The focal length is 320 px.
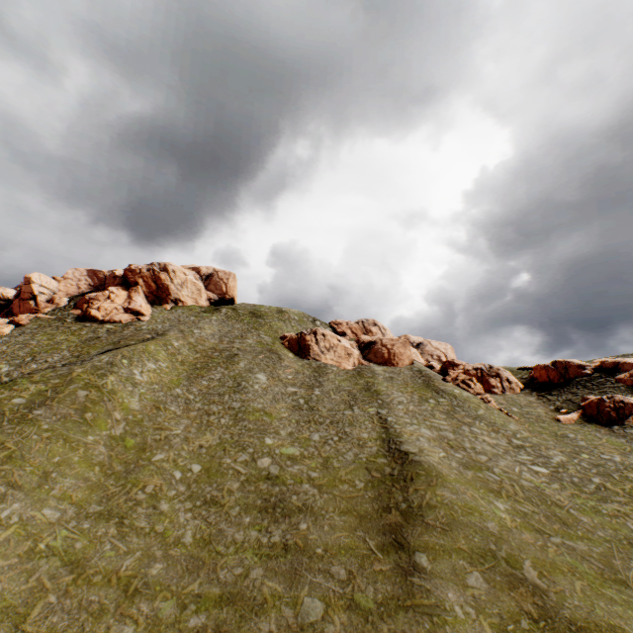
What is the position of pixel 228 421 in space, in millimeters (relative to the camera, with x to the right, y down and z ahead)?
(-9308, 11201, 33656)

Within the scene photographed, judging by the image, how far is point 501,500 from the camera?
2330cm

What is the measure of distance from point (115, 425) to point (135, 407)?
10.7 feet

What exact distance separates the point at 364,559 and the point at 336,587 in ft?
7.72

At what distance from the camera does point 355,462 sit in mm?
27875

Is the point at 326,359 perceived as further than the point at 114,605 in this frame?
Yes

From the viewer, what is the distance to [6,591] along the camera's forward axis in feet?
49.3

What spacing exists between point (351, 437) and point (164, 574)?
18.9 meters

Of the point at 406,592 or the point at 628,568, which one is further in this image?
the point at 628,568

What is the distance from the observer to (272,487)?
24.8 metres

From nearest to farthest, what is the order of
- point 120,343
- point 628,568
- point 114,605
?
point 114,605 → point 628,568 → point 120,343

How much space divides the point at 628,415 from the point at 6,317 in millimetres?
102430

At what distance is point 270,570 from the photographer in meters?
17.8

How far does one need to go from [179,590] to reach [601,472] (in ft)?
114

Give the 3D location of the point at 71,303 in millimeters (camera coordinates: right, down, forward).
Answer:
(-51192, -2792, 66188)

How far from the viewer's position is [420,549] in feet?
60.6

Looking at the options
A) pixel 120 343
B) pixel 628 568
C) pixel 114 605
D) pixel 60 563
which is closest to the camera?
pixel 114 605

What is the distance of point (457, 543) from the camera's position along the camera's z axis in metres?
18.8

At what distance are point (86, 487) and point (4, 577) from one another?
698cm

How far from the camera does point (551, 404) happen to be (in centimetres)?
4606

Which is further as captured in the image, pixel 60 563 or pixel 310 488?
pixel 310 488

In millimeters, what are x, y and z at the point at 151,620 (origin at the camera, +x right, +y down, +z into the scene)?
(-7874, 14542, 15133)

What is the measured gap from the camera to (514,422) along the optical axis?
38.5 metres
